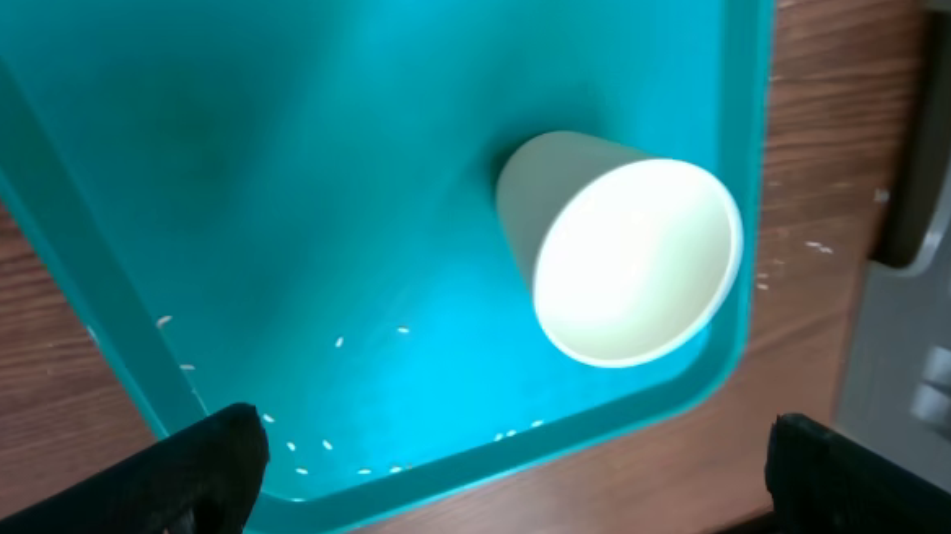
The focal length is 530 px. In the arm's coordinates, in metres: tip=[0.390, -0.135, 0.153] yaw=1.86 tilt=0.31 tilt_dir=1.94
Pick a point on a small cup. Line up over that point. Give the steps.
Small cup: pixel (622, 228)
Going straight down, the gripper lands at: (408, 180)
Offset right in the picture ≈ 0.061 m
Offset up in the picture ≈ 0.003 m
Picture right, in the arm's axes = (cos(yaw), sin(yaw)) = (cos(1.86), sin(1.86)) = (-0.285, 0.958)
Picture up, in the arm's axes = (-sin(yaw), cos(yaw)) = (-0.958, -0.285)
Move = offset right · picture right + offset up · picture up = 0.061 · (-0.285, 0.958) + 0.003 · (-0.958, -0.285) = (-0.020, 0.058) m
New position = tip + move = (0.390, -0.135) + (-0.020, 0.058) = (0.370, -0.077) m
Distance to move = √((-0.020)² + 0.058²) = 0.061 m
Lined up already (within 0.02 m)? 0.061 ≥ 0.02, so no
